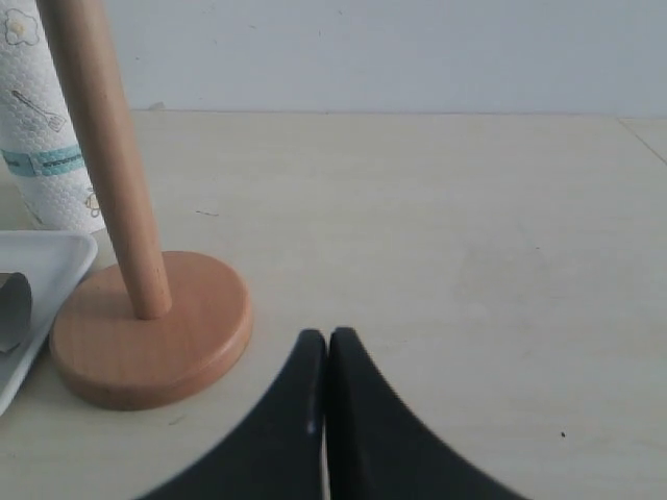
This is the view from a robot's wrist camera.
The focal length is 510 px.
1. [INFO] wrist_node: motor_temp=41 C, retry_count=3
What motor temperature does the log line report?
41 C
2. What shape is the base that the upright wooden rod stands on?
The base is a round, flat disc.
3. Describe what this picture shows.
A pale tabletop holds a wooden rod on a round base, a patterned paper towel roll and part of a light-coloured tray at the left, with dark gripper fingers at the bottom.
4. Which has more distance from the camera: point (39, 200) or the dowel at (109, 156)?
Looks like point (39, 200).
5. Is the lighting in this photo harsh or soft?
The lighting is soft and fairly even, without harsh shadows.
